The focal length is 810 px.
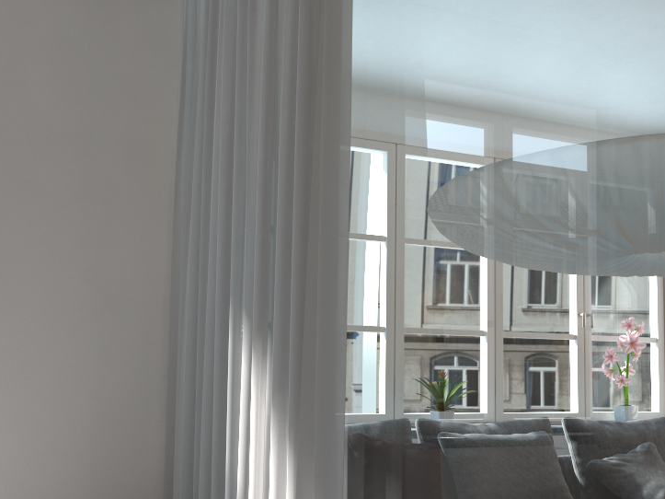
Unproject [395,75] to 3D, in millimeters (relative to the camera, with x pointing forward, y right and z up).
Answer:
(1685, 130, 354)

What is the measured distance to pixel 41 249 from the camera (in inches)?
124

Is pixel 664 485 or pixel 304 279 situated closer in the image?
pixel 664 485

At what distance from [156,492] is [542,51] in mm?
2514

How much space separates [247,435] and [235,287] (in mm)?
410

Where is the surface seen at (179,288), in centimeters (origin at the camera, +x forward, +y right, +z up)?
(308, -57, -15)

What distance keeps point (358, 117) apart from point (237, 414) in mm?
873

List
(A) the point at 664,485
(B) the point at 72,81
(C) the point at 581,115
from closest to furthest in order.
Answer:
(A) the point at 664,485
(C) the point at 581,115
(B) the point at 72,81

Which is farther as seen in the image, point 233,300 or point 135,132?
point 135,132

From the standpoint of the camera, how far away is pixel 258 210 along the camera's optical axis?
6.88 feet

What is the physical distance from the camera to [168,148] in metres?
3.38

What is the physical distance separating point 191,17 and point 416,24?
1.74m

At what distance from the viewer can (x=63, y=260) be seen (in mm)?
3164

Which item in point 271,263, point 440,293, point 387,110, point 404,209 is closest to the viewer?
point 440,293

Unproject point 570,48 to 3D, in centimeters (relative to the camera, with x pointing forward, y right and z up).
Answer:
(115, 34, 28)

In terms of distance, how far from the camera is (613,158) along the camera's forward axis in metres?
1.05

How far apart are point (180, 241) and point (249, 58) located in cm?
98

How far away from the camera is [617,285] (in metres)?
1.02

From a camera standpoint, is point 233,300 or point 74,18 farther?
point 74,18

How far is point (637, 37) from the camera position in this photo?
3.37 feet

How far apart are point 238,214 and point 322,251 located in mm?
678

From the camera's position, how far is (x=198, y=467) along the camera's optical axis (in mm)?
2631

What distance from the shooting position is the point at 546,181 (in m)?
1.18
